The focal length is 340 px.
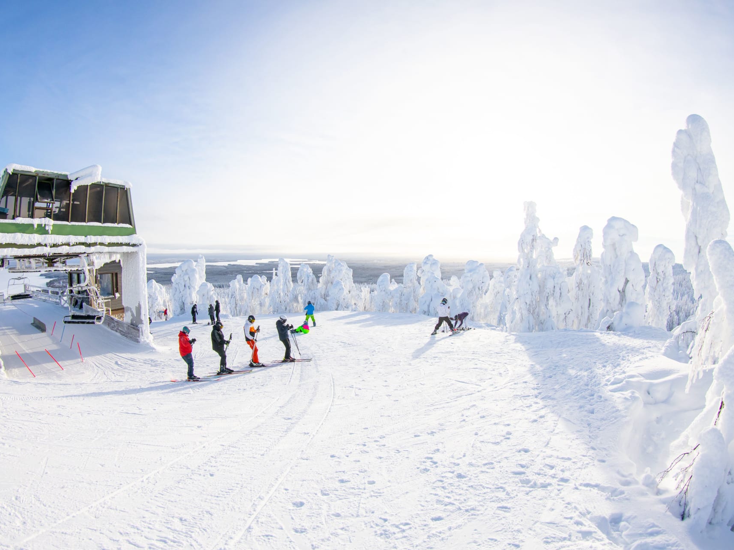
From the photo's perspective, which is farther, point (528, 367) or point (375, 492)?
point (528, 367)

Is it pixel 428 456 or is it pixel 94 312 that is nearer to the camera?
pixel 428 456

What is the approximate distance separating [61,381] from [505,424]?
10940 mm

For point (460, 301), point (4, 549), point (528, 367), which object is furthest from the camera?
point (460, 301)

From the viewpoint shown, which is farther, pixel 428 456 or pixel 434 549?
pixel 428 456

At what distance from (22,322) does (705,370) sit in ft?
73.1

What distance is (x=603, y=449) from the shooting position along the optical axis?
14.9 feet

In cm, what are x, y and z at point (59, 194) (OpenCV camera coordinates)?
(-1098, -288, 1144)

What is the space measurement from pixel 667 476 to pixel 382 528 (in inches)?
124

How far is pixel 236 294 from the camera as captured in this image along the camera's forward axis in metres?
53.7

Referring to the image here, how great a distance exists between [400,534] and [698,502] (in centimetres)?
279

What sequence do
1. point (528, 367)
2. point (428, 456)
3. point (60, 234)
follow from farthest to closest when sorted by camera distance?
point (60, 234), point (528, 367), point (428, 456)

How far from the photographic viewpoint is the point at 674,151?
9.81 m

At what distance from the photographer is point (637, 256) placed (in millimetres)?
21659

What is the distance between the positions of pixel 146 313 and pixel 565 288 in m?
23.4

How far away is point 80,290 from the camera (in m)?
16.0

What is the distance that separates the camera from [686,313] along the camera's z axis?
168 ft

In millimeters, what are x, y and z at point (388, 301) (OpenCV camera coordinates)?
(2440, 3105, 39244)

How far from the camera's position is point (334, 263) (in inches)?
1554

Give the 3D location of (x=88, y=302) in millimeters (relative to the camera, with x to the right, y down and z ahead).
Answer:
(-13833, 1393, 16008)

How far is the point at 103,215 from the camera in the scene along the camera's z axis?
40.6ft

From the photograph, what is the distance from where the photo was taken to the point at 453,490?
4.05 m

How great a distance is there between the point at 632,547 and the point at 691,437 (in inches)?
71.6
